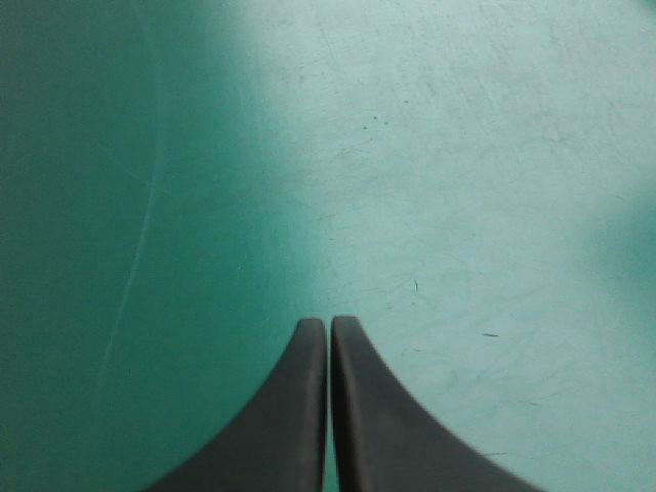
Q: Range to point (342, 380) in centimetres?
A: 8.9 cm.
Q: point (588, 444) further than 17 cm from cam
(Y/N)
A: Y.
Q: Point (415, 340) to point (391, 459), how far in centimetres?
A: 24.4 cm.
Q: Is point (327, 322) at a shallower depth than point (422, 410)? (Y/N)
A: N.
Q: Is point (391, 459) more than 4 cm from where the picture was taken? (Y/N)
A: Y.
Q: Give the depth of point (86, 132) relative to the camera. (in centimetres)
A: 42.3 cm.
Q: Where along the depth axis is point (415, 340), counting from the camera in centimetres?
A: 30.0 cm.
